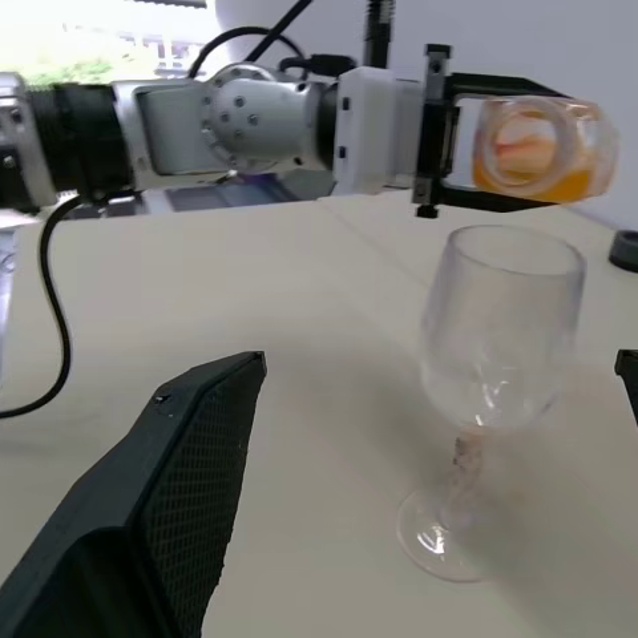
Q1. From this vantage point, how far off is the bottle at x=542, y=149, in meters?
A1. approx. 0.225 m

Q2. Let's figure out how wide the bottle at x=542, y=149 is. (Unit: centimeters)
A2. approx. 4.3 cm

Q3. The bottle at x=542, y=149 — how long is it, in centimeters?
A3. approx. 6.2 cm

